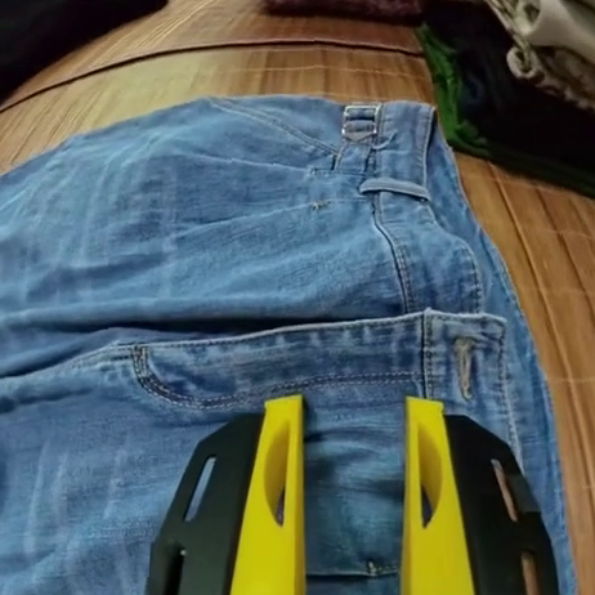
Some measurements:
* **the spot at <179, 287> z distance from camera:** 18.9 centimeters
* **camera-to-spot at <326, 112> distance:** 28.5 centimeters
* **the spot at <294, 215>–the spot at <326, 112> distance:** 12.5 centimeters
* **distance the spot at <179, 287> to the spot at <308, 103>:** 19.6 centimeters
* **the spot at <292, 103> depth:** 29.0 centimeters
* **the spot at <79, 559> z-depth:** 11.5 centimeters
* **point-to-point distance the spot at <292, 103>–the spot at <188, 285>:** 18.9 centimeters
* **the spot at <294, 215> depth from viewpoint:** 21.7 centimeters
